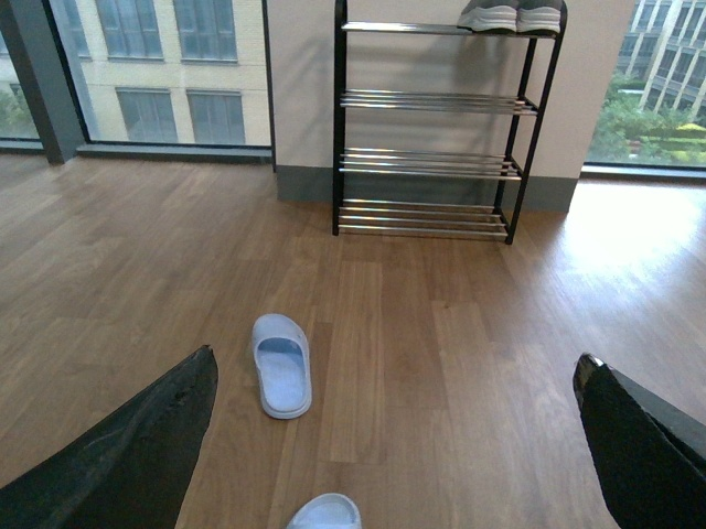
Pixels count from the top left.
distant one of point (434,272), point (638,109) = point (638,109)
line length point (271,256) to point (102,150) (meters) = 1.233
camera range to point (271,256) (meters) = 1.145
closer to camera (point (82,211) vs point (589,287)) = point (589,287)
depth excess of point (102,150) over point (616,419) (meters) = 1.794
